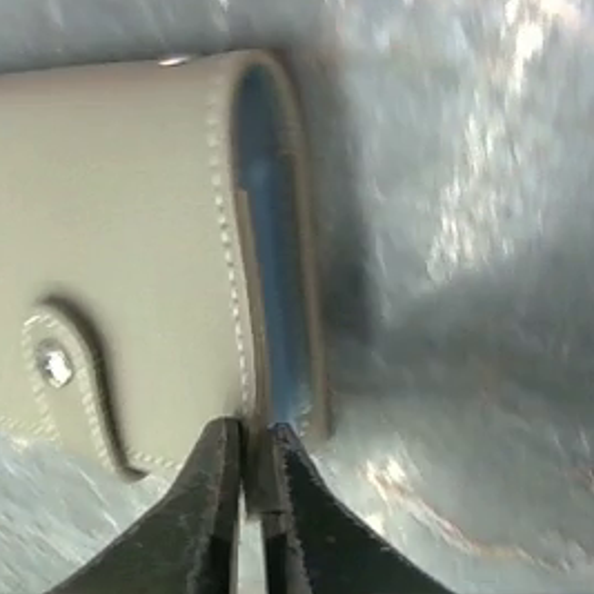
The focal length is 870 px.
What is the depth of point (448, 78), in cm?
12.6
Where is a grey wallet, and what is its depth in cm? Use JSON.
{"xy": [103, 232], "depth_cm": 15.4}
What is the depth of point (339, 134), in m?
0.140
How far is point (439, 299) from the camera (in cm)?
14.0
